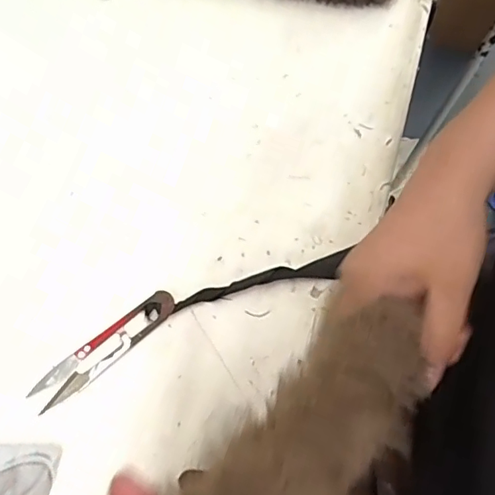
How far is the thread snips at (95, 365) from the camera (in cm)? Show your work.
Edge pixels: (29, 397), (171, 294)
Actual span ≈ 10.9 cm
Span in pixels = sqrt((171 - 29)^2 + (397 - 294)^2) = 175 px
Focal length ≈ 510 px
Depth = focal length * actual span / span in pixels = 510 * 10.9 / 175 = 31.8 cm
